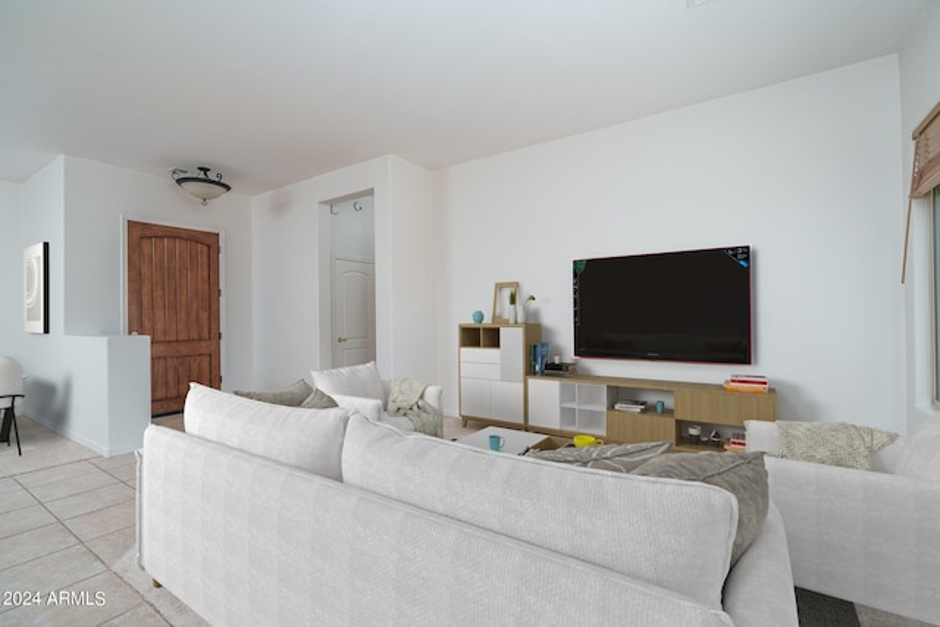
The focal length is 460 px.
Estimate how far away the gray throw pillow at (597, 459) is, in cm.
111.6
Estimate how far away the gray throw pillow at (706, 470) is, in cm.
94.6
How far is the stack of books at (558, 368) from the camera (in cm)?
400.0
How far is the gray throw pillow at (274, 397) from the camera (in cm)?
218.3
